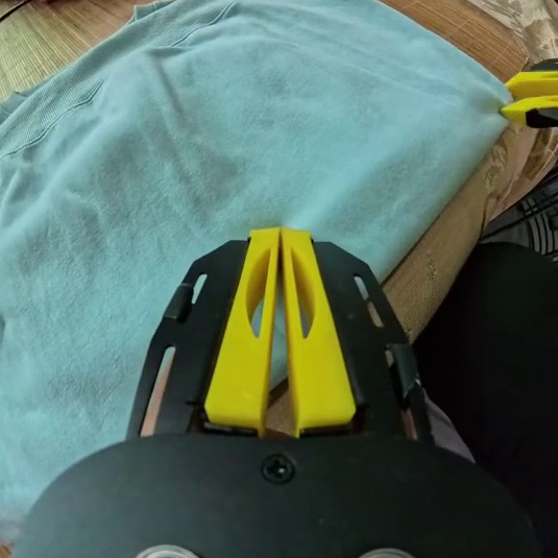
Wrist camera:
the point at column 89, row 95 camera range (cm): 19.2
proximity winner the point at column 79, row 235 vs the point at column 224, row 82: point at column 79, row 235
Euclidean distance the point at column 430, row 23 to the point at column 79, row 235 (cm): 43.6
